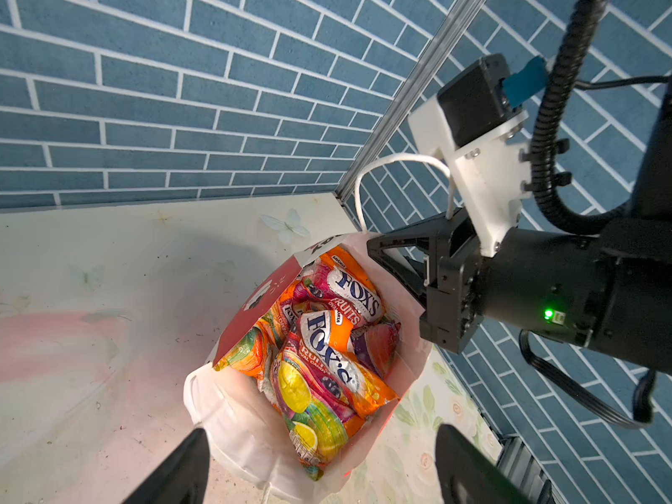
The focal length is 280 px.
### Please tell me the depth of the point at (385,305) as seen from the camera.
A) 297 mm B) 183 mm
A

### Let me check the distance from the point at (385,305) to the point at (394,61).
A) 193 mm B) 524 mm C) 864 mm D) 318 mm
B

### Which has the larger distance to the camera, the point at (376,131) or the point at (525,188)?
A) the point at (525,188) B) the point at (376,131)
B

### With the point at (124,295) as zero, what's the depth of the point at (394,61)?
A) 228 mm B) 149 mm
A

### How far is the point at (594,484) away from the point at (124,295)?
A) 1300 mm B) 644 mm C) 453 mm D) 915 mm
D

### If I'm looking through this camera, how far away is the point at (594,484)?
A) 395 mm B) 281 mm C) 556 mm D) 781 mm
C

